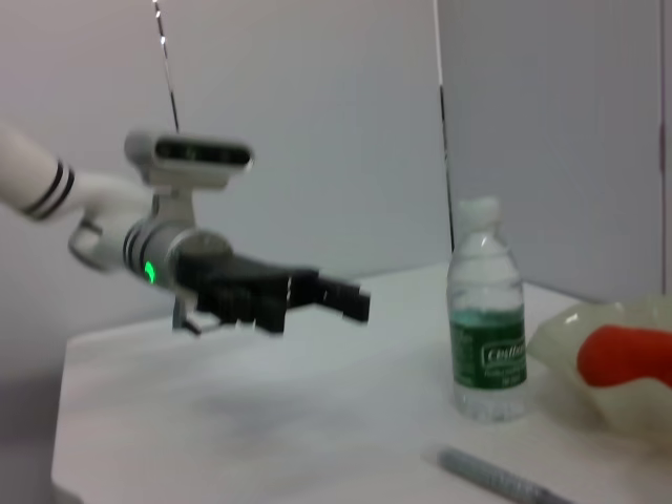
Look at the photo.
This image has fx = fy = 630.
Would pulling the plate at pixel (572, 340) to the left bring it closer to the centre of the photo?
Yes.
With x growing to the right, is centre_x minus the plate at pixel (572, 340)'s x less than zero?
Yes.
